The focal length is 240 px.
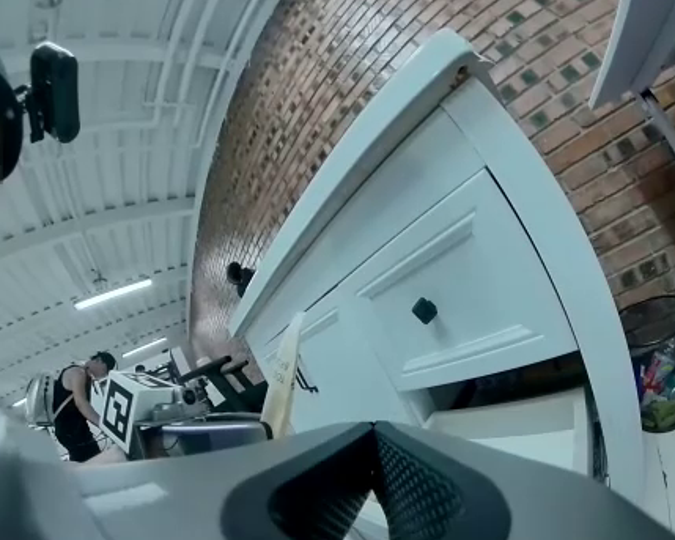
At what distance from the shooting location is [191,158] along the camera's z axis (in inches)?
90.19

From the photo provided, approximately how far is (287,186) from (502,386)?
4.343 feet

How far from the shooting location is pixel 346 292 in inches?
16.06

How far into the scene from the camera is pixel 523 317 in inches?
8.09

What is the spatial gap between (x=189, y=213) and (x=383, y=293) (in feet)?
10.44

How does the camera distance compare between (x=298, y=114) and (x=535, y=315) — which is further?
(x=298, y=114)

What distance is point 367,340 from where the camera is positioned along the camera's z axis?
39.6 centimetres

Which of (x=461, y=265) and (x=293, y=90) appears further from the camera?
(x=293, y=90)

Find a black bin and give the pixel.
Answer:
(661, 364)

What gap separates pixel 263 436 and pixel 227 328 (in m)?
2.97

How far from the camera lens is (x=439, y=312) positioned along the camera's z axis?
0.934 feet

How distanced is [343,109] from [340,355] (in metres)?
0.94

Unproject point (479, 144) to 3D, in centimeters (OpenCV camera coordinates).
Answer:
(14.0, -13.6, 21.0)

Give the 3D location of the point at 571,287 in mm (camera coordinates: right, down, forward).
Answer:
(222, 8, 162)

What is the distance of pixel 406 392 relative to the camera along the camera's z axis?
1.195ft

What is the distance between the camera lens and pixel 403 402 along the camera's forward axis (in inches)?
14.38

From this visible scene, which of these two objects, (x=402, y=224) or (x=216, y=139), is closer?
(x=402, y=224)

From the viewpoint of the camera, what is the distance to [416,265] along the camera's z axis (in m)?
0.30
